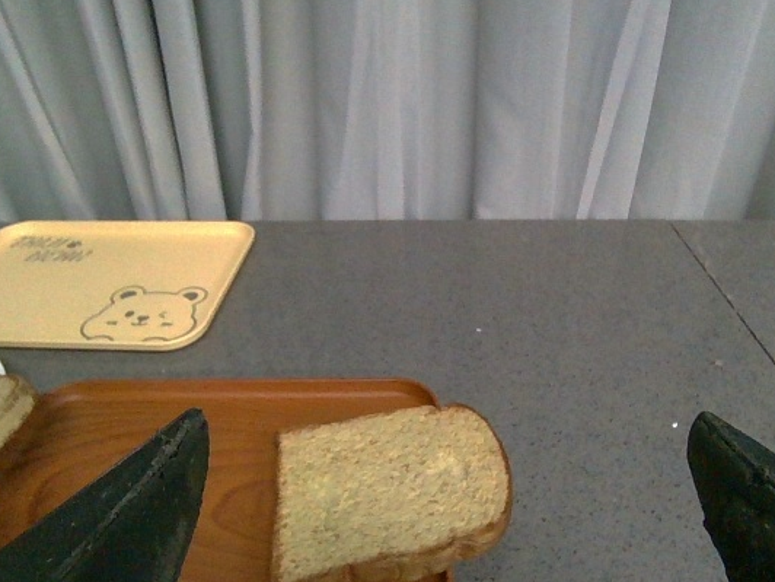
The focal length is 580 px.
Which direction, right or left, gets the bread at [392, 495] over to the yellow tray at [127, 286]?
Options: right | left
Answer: left
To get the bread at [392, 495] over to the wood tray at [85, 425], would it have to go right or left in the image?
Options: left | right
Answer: left
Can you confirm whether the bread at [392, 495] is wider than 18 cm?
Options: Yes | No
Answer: No
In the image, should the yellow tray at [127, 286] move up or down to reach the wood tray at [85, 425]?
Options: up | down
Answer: down
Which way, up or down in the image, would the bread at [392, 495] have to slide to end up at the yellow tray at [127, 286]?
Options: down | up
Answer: up
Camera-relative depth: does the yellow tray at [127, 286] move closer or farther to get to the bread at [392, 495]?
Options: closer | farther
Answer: closer
